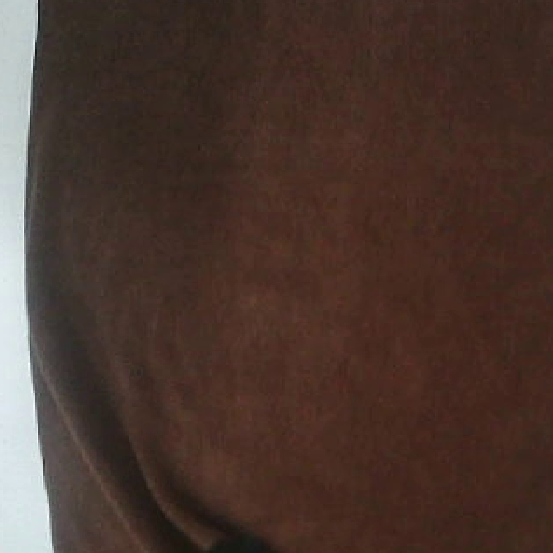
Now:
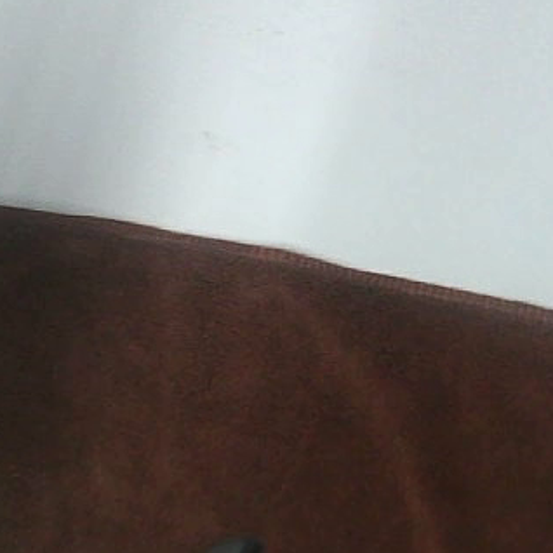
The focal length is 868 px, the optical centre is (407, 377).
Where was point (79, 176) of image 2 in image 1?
out of view
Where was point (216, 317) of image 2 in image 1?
out of view
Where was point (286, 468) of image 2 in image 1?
out of view
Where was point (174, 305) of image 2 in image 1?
out of view
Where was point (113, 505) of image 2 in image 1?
out of view
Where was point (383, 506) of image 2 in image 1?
out of view
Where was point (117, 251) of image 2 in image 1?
out of view
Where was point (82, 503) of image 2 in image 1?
out of view
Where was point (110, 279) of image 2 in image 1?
out of view
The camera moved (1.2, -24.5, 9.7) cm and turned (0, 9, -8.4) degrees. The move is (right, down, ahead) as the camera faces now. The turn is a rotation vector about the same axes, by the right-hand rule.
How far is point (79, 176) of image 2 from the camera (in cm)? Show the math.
In image 1: out of view, so can't triangulate
Estimated depth ≈ 28.0 cm
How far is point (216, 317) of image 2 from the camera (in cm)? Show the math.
In image 1: out of view, so can't triangulate
Estimated depth ≈ 26.4 cm
